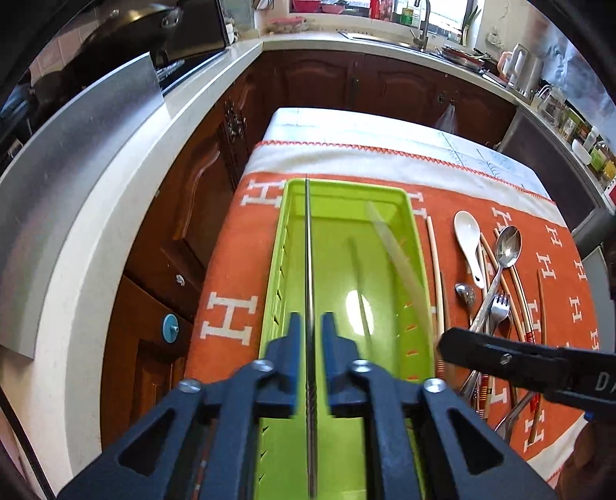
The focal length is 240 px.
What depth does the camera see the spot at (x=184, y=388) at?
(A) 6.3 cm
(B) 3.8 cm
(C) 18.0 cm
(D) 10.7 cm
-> (A) 6.3 cm
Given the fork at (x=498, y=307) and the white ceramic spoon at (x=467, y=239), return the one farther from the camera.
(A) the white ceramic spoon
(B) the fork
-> (A) the white ceramic spoon
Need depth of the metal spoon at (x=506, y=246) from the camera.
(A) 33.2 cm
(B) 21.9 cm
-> (B) 21.9 cm
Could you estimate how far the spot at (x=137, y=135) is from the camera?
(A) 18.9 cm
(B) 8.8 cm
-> (A) 18.9 cm
